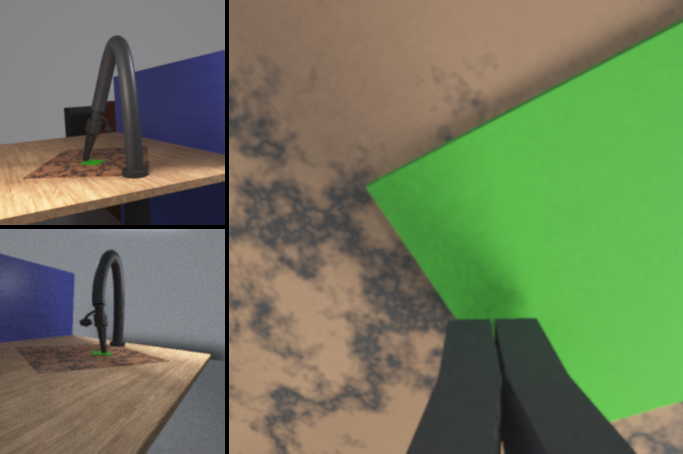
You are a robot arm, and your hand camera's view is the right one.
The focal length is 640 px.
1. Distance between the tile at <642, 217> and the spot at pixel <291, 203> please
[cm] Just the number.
7.7
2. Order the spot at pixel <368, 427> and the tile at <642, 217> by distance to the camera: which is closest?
tile at <642, 217>
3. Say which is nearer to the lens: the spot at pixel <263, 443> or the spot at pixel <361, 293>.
spot at pixel <361, 293>
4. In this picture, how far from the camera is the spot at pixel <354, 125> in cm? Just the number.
13.5
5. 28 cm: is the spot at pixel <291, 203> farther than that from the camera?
no
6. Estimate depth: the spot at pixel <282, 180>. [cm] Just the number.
14.4
